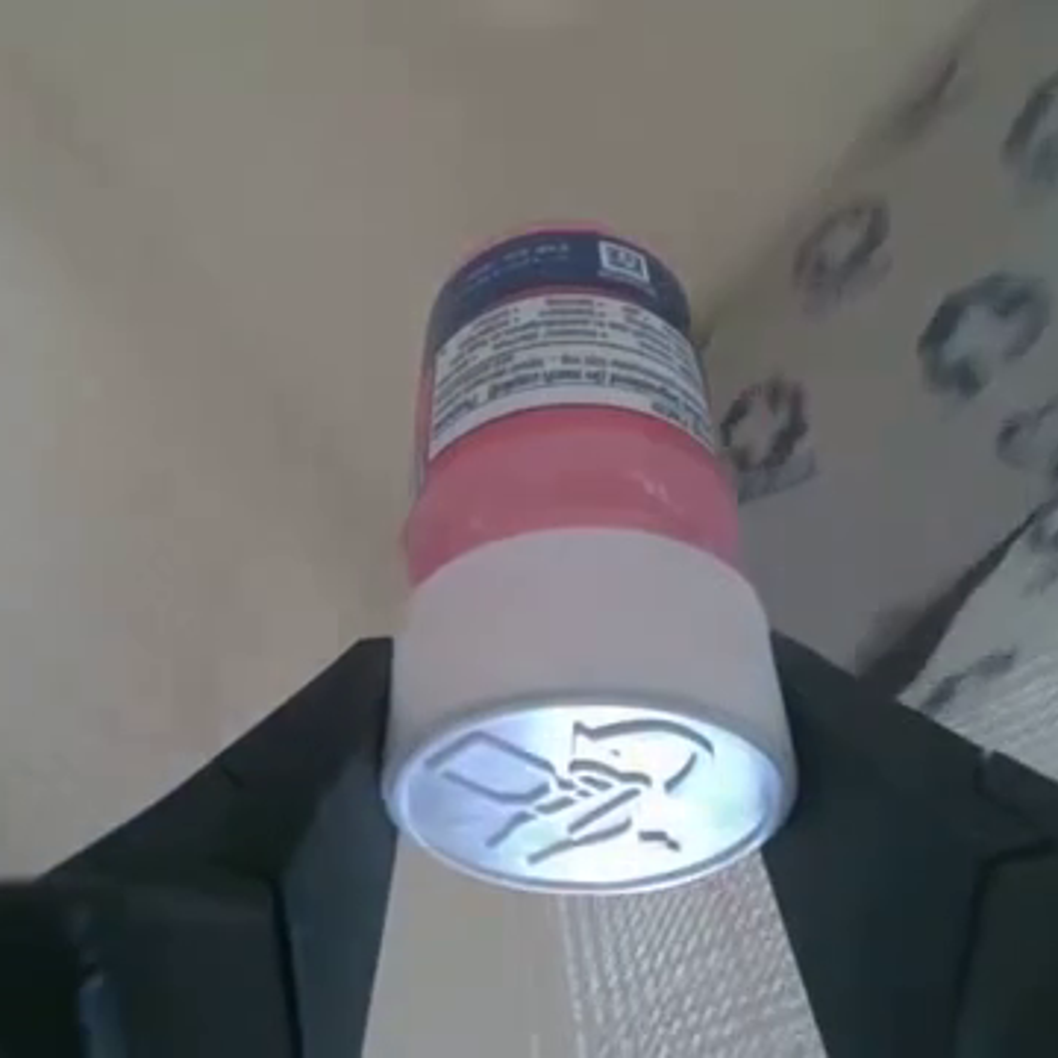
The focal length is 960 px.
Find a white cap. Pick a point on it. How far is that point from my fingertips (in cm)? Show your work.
Where the fingertips would meet: at (544, 691), depth ≈ 10.9 cm
White cap: at (589, 759), depth ≈ 8.3 cm
Forward = object depth - fingertip depth = 8.3 - 10.9 = -2.6 cm
Right of the fingertips ≈ 0.1 cm
Down from the fingertips ≈ 0.2 cm
Distance = √(forward² + right² + down²) = √((-2.6)² + 0.1² + 0.2²) = 2.6 cm
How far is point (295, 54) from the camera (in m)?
0.219
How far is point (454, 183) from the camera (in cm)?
23.5
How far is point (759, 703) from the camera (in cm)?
8.2
